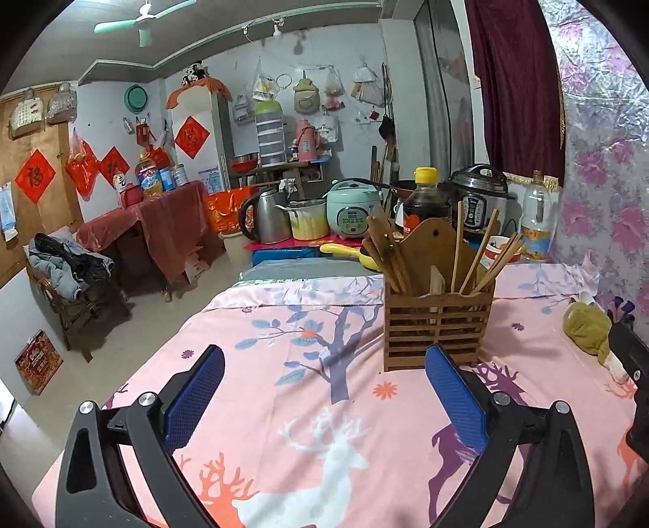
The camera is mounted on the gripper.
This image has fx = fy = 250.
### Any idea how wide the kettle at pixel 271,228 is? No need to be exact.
20 cm.

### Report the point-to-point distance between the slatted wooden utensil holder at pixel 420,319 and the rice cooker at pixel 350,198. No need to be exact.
65 cm.

